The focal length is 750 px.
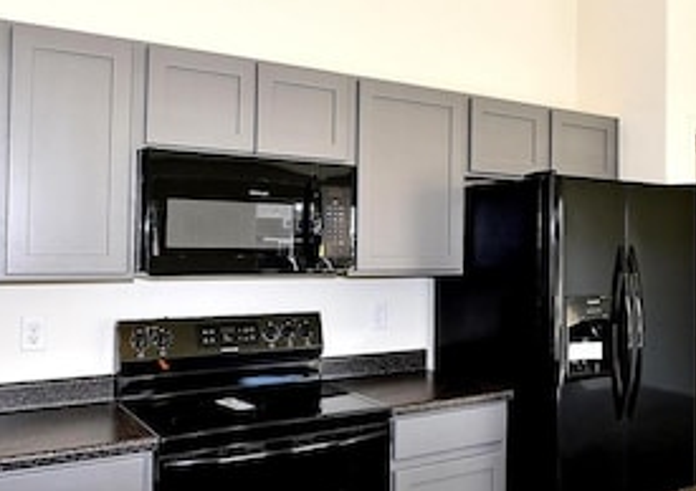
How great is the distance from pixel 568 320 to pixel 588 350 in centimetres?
16

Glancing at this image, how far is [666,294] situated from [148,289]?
6.54ft

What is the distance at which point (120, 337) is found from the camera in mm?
2792

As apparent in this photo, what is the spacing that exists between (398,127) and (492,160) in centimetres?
46

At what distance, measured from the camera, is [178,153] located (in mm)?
2638

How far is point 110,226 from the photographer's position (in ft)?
8.50

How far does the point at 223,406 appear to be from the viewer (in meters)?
2.62

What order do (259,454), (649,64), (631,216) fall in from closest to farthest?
1. (259,454)
2. (631,216)
3. (649,64)

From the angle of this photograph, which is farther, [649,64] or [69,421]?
[649,64]

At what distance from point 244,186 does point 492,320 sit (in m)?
1.09

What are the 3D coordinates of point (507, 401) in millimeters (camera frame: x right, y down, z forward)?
(624, 600, 2819)

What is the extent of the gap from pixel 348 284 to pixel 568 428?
112 cm

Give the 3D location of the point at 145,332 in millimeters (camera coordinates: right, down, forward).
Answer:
(-674, 309, 2829)

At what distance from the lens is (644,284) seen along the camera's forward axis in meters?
2.80

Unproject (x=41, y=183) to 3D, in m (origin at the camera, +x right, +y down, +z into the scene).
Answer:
(-0.89, -0.18, 2.51)

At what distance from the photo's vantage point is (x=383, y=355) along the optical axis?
331cm

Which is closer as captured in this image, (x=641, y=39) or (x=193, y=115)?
(x=193, y=115)

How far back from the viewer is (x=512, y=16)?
12.1ft

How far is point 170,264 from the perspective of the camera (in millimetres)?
2596

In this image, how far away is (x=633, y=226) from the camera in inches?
110

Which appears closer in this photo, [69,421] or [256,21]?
[69,421]

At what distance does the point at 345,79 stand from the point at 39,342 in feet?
4.58

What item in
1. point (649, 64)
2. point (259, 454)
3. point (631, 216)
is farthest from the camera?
point (649, 64)
